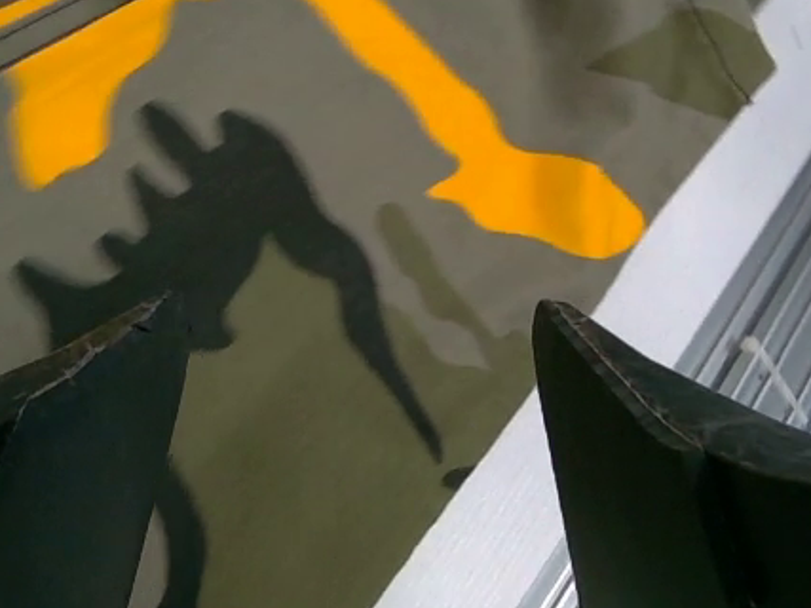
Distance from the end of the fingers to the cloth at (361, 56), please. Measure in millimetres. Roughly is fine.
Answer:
140
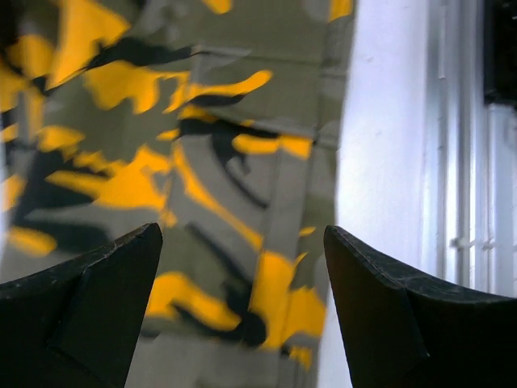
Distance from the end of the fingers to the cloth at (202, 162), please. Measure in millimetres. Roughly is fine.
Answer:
102
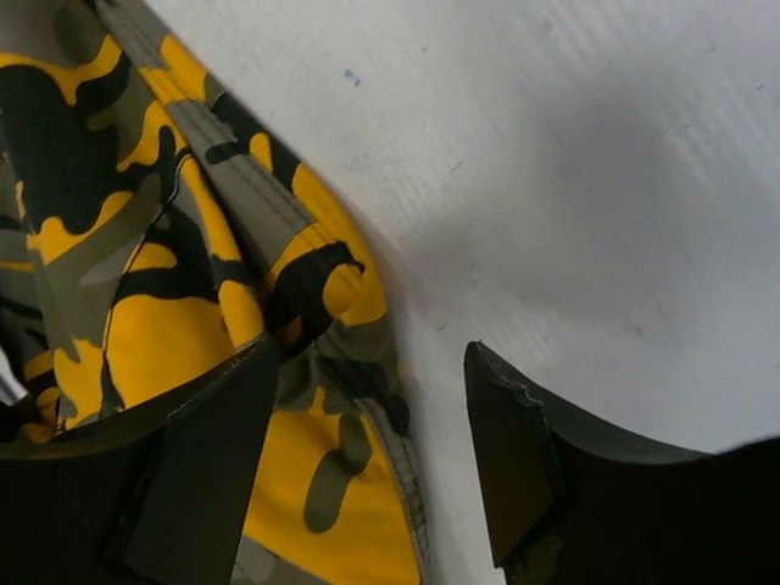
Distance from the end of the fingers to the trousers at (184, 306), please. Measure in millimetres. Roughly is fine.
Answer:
87
